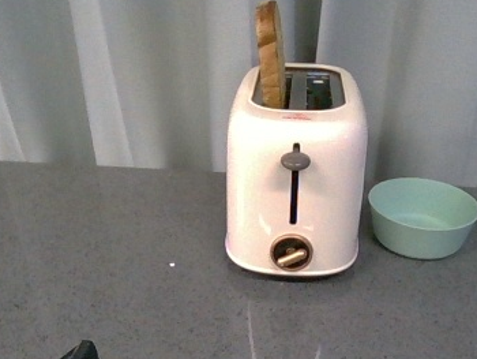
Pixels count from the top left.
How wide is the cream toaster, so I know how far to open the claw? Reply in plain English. The cream toaster is approximately 124 millimetres in width.
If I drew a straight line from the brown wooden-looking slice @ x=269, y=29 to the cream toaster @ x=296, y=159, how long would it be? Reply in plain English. Straight-line distance, the brown wooden-looking slice @ x=269, y=29 to the cream toaster @ x=296, y=159: 141 millimetres.
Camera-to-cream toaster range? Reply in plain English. Seen from the camera, the cream toaster lies at a depth of 445 millimetres.
